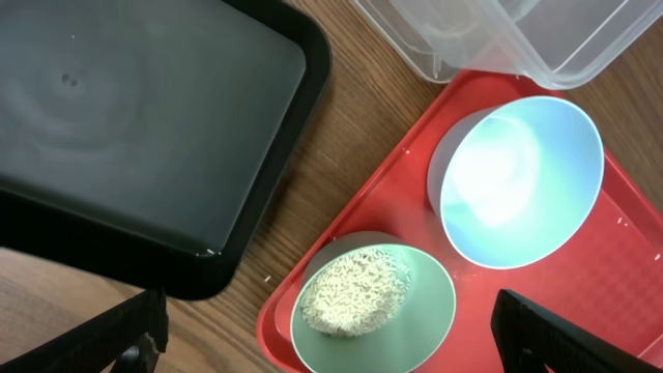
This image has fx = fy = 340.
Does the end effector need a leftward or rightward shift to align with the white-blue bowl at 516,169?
It's right for the white-blue bowl at 516,169.

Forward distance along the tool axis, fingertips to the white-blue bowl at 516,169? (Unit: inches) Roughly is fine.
7 inches more.

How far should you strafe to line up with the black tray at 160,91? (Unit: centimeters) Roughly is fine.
11 centimeters left to line up with the black tray at 160,91.

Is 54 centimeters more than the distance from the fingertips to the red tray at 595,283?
Yes

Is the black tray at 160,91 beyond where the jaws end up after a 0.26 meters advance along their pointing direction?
No

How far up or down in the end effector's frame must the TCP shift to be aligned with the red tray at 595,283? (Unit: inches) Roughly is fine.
The up/down offset of the red tray at 595,283 from the tool axis, in the tool frame, is 6 inches down.

